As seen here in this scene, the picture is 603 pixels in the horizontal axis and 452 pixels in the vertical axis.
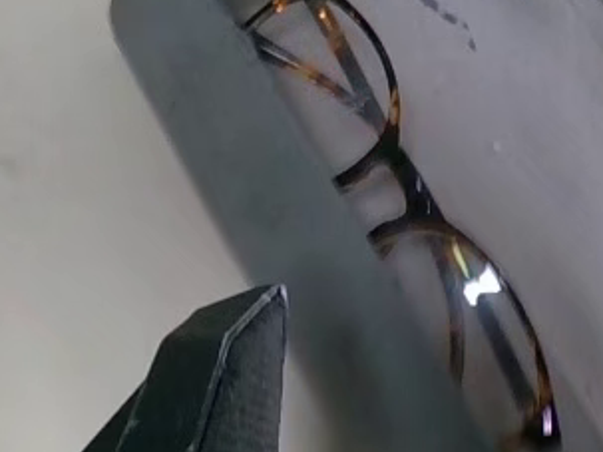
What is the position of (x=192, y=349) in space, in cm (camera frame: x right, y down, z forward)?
(-1.0, 1.2, 7.7)

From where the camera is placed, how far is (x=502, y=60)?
0.725ft

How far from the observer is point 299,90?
203 mm

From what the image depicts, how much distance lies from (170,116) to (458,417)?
89 millimetres

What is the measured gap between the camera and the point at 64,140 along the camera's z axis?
0.181 m

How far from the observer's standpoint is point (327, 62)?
0.210 metres

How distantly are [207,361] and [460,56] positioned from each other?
166 mm

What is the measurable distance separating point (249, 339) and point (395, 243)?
0.111 m

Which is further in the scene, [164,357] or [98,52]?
[98,52]

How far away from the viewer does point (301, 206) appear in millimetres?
158

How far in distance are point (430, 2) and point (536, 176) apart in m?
0.060

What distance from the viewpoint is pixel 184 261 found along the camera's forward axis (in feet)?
0.575

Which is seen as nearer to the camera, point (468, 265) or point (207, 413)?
point (207, 413)

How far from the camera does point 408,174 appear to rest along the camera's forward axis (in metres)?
0.202

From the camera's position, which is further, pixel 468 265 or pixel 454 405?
pixel 468 265

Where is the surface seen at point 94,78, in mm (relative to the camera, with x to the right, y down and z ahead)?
(-48, -34, 191)

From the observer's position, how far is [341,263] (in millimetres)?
152

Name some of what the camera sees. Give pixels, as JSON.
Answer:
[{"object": "case", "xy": [596, 184]}]
